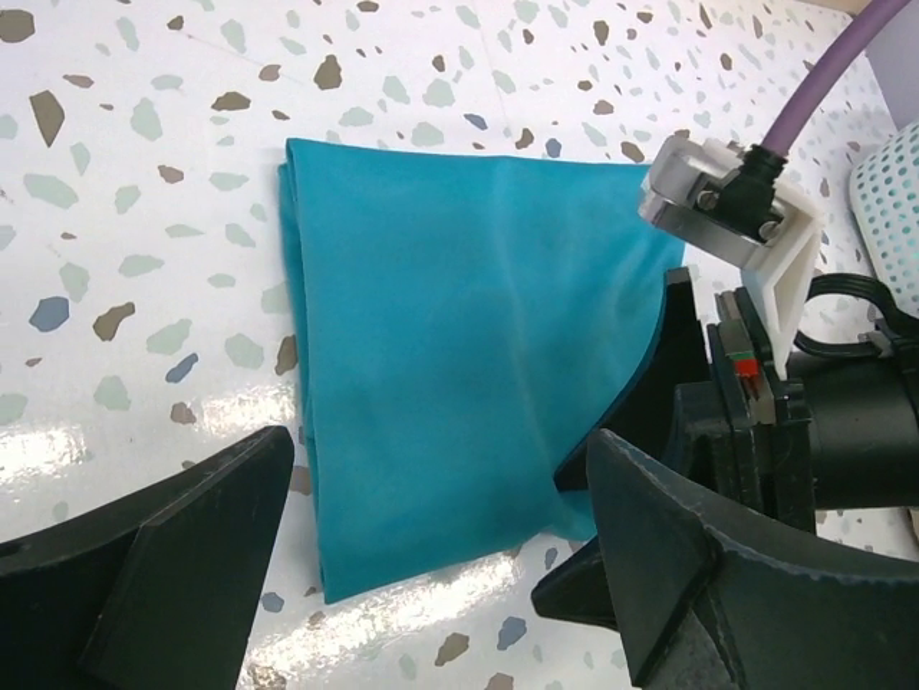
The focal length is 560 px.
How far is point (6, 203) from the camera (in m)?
0.23
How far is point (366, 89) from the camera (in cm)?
31.8
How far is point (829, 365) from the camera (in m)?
0.18
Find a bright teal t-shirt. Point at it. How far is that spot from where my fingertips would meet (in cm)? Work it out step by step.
Where the fingertips would meet: pixel (437, 442), depth ≈ 14.8 cm
Bright teal t-shirt: pixel (460, 361), depth ≈ 28.8 cm
Ahead = object depth − fingertip depth = 28.8 − 14.8 = 14.0 cm
Right of the fingertips ≈ 0.4 cm
Down from the fingertips ≈ -1.8 cm
Total distance = √(ahead² + right² + down²) = √(14.0² + 0.4² + (-1.8)²) = 14.1 cm
